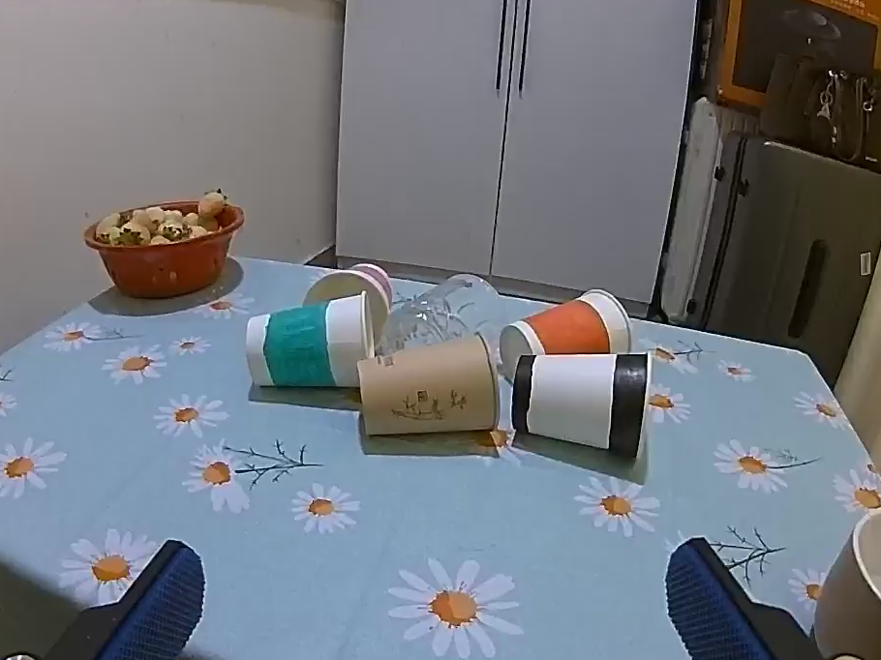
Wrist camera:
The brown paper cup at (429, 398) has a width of 5.8 cm.
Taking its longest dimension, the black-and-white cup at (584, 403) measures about 8.8 cm.
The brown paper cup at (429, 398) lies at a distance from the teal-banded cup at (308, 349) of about 10.2 cm.
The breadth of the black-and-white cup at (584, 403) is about 6.2 cm.
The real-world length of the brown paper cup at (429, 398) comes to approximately 8.7 cm.
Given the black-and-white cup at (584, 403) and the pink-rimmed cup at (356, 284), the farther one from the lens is the pink-rimmed cup.
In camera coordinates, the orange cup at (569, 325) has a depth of 45.8 cm.
